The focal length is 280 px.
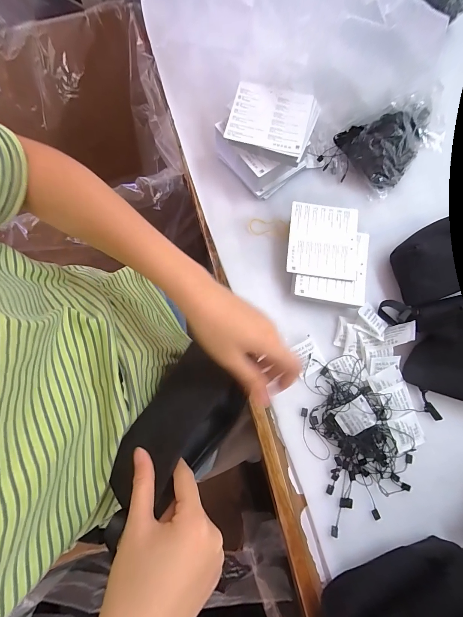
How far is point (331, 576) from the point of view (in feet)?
1.029

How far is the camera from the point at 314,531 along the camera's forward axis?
33.0 cm

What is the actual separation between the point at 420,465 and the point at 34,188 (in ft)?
1.752

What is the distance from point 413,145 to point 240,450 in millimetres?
525

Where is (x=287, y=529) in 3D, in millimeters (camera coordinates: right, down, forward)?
(66, 261, 333)

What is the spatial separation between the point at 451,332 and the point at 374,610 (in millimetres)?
297

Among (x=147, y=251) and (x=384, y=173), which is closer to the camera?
(x=147, y=251)

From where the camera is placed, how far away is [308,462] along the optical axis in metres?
0.343

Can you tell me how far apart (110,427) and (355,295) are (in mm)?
316

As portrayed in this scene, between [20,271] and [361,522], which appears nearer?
[20,271]

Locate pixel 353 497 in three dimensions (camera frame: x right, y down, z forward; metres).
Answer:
(0.145, 0.223, 0.334)

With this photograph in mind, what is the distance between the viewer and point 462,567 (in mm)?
274

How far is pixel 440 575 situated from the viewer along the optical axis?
0.275 meters

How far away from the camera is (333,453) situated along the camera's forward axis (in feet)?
1.126

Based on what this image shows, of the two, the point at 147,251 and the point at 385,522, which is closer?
the point at 147,251

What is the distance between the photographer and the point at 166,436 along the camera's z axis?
318 mm

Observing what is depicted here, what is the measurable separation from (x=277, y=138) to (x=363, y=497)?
0.451 meters

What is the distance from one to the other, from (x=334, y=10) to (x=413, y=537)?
1.967ft

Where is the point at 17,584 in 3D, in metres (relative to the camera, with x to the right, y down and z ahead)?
(-0.142, 0.183, 0.187)

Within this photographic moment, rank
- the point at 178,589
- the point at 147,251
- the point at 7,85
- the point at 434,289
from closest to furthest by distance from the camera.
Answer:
the point at 178,589, the point at 147,251, the point at 434,289, the point at 7,85

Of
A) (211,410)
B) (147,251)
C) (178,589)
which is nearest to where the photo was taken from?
(178,589)

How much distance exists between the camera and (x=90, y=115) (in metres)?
0.948

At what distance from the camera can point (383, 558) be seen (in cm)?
30.6
